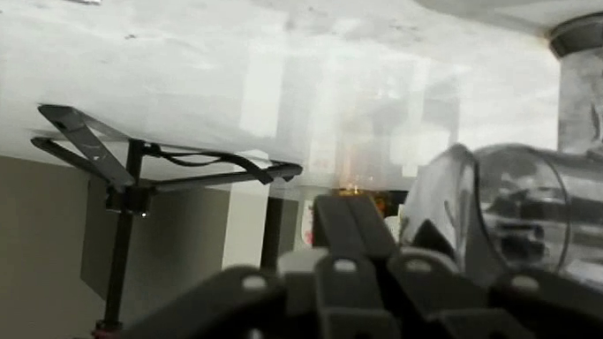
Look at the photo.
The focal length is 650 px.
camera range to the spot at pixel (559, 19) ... 19.7 cm.
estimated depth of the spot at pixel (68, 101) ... 43.9 cm.
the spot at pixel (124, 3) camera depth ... 21.6 cm.
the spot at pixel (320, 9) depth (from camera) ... 20.5 cm.
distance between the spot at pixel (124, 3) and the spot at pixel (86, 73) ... 14.0 cm.
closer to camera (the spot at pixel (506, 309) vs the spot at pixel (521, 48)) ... The spot at pixel (506, 309).
